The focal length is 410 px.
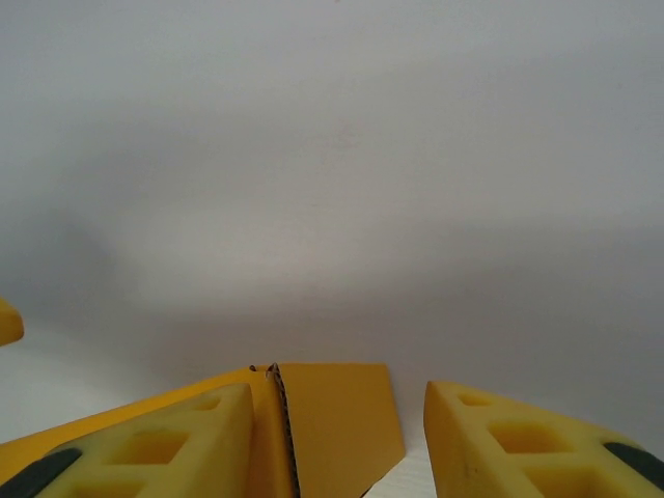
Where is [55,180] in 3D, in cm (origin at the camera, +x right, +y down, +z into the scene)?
(-23.1, -5.7, 33.3)

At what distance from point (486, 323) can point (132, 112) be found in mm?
304

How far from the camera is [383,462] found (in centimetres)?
15.6

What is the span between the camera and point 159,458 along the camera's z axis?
0.240 feet

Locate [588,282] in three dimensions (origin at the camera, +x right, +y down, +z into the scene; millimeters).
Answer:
(107, 14, 169)

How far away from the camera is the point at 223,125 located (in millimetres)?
278

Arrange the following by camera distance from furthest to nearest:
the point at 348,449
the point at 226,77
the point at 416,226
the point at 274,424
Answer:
1. the point at 226,77
2. the point at 416,226
3. the point at 348,449
4. the point at 274,424

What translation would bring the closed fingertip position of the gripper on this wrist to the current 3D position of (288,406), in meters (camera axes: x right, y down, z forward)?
(-0.013, 0.005, 0.010)

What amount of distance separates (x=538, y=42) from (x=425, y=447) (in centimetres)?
20.9

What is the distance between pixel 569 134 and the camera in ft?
0.624

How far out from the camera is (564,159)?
0.187 m

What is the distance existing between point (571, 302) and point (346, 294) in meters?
0.101

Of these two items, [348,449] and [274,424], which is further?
[348,449]

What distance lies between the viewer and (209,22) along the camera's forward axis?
1.049ft

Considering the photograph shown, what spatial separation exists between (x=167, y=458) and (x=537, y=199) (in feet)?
0.588

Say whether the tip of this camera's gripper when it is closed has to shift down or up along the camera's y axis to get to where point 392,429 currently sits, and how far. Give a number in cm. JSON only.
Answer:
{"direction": "down", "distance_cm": 4.1}

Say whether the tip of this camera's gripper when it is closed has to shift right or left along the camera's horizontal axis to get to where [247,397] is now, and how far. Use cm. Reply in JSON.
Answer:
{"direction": "left", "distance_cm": 2.0}

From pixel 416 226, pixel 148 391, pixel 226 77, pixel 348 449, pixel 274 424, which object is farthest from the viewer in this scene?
pixel 226 77

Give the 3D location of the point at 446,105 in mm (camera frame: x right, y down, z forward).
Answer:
(61, -78, 219)

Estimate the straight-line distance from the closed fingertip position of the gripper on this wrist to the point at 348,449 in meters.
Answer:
0.046

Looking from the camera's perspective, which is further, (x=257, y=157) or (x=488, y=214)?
(x=257, y=157)

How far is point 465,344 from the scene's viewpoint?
0.180 m

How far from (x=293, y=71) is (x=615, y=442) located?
264mm

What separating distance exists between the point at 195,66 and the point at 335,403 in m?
0.281

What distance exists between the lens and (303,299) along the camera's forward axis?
21.6cm

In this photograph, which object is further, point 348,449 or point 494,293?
point 494,293

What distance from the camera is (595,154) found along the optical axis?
0.601ft
